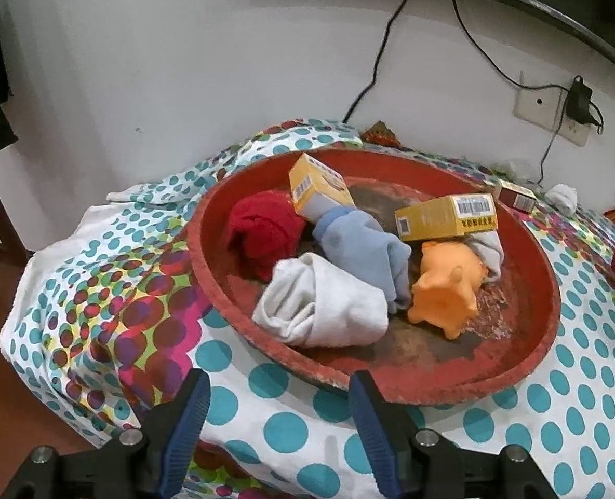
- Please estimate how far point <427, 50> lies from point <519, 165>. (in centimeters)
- Estimated: 24.4 centimeters.
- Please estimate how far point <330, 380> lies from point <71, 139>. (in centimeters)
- Estimated: 88.1 centimeters.
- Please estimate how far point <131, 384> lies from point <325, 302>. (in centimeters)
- Estimated: 14.0 centimeters.
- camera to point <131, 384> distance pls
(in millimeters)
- Estimated at 175 millimeters.
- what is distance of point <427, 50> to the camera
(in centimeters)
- 41.4 centimeters or so.
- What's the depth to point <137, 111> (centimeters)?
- Roughly 57.5 centimeters.
